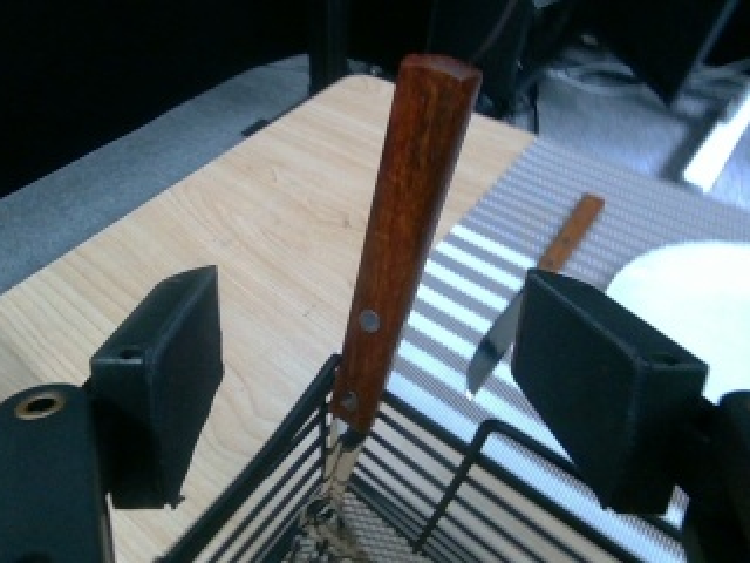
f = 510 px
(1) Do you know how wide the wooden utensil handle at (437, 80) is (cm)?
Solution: 1.5 centimeters
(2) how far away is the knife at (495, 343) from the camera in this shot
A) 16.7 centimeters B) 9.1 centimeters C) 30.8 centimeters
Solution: C) 30.8 centimeters
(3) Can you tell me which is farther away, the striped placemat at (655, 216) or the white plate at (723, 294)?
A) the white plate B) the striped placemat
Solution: B) the striped placemat
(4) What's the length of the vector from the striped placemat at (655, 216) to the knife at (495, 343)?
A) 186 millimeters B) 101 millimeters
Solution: A) 186 millimeters
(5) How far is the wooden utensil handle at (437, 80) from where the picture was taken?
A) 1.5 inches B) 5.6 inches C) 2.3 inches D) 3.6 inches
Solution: D) 3.6 inches
